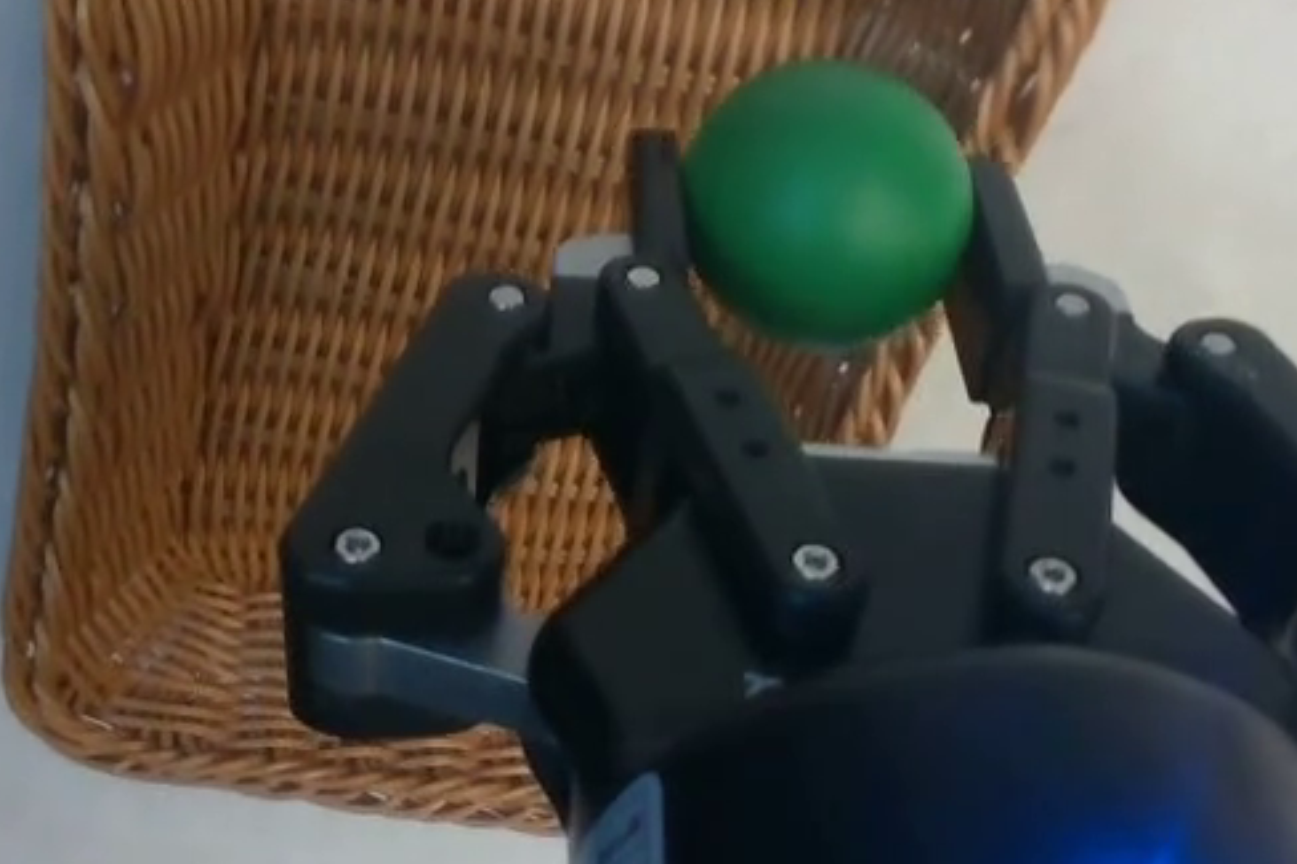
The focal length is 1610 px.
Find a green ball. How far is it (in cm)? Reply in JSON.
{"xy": [825, 176], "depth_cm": 19.9}
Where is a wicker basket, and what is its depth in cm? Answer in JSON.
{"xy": [370, 19], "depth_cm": 35.5}
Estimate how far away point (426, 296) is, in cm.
40.0
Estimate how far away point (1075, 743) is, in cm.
11.4
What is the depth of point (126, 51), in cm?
31.4
